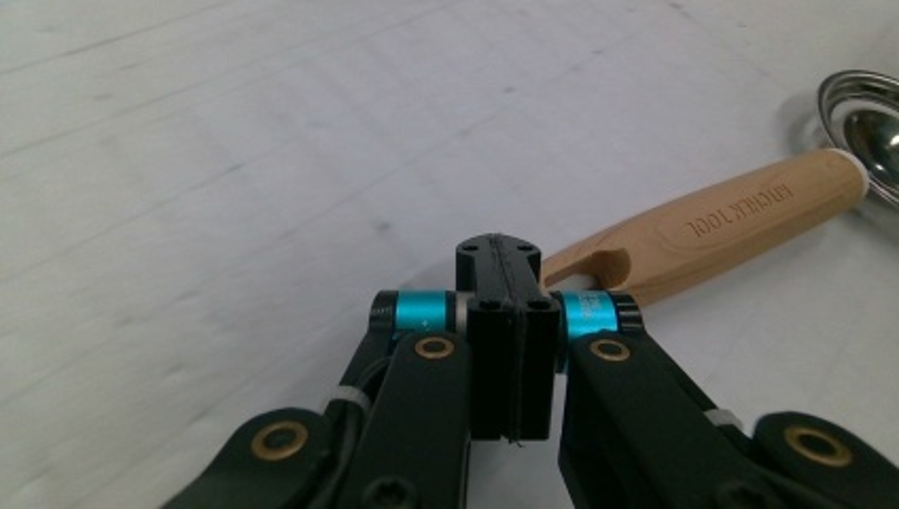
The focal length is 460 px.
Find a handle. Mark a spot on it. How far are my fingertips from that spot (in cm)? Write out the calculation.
Where the fingertips would meet: at (488, 284), depth ≈ 11.4 cm
Handle: at (719, 223), depth ≈ 12.3 cm
Forward = object depth - fingertip depth = 12.3 - 11.4 = 0.9 cm
Right of the fingertips ≈ 6.3 cm
Down from the fingertips ≈ -1.6 cm
Straight-line distance = √(forward² + right² + down²) = √(0.9² + 6.3² + (-1.6)²) = 6.6 cm
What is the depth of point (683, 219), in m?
0.122
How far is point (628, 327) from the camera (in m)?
0.074
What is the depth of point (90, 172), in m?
0.108
